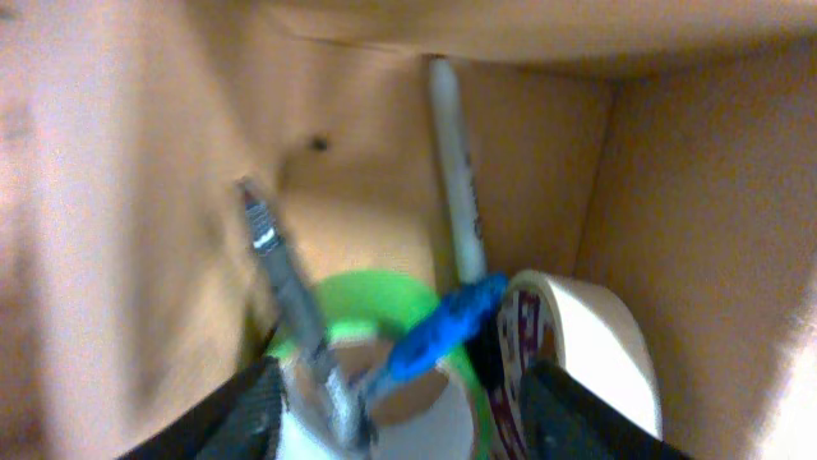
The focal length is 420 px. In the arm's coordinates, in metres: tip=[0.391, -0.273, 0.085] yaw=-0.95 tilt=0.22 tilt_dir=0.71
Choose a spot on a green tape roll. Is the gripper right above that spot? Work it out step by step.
Green tape roll: at (375, 302)
Going straight down, the gripper lands at: (411, 262)
Gap right in the picture ~ -0.013 m
Gap up in the picture ~ -0.006 m
Picture right, in the arm's axes = (cos(yaw), sin(yaw)) = (cos(-0.95), sin(-0.95)) = (0.582, -0.813)
Picture up, in the arm's axes = (-sin(yaw), cos(yaw)) = (0.813, 0.582)
Move = gap right * picture right + gap up * picture up = -0.013 * (0.582, -0.813) + (-0.006) * (0.813, 0.582) = (-0.012, 0.007) m
New position = tip + move = (0.391, -0.273) + (-0.012, 0.007) = (0.379, -0.266) m
Length of the move = sqrt((-0.012)**2 + 0.007**2) = 0.014 m
Lined up (within 0.02 m)? 0.014 < 0.02, so yes
